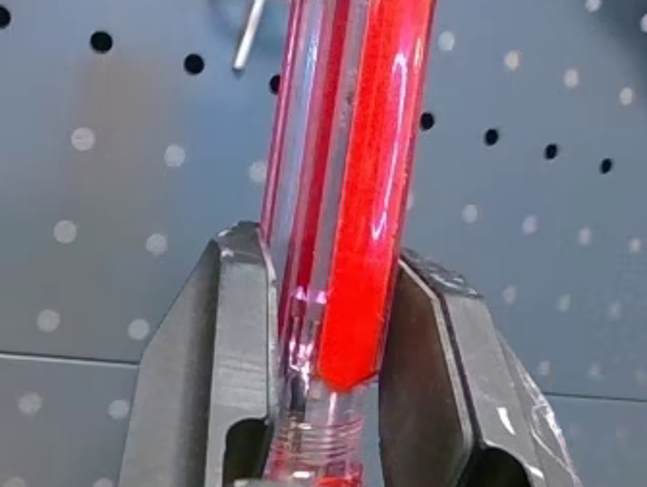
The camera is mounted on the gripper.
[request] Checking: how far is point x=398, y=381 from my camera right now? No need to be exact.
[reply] It's roughly 6 in from the lens.
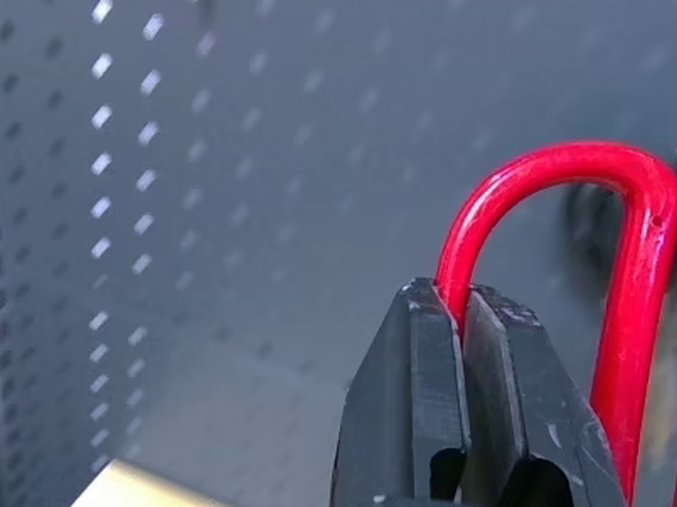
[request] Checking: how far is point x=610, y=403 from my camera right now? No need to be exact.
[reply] It's roughly 4 in from the lens.
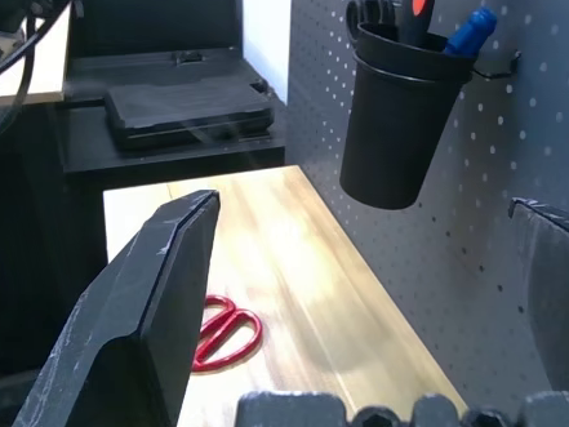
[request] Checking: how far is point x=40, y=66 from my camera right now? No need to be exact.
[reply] It's roughly 31 in from the lens.
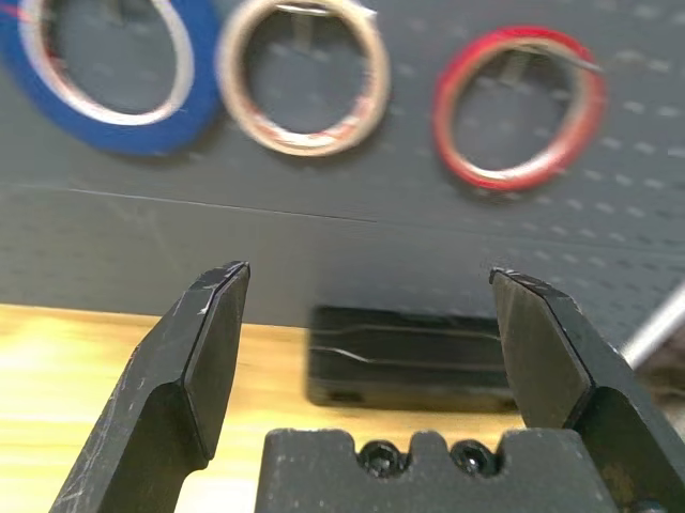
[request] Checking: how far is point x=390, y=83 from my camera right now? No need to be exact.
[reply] It's roughly 10 in from the lens.
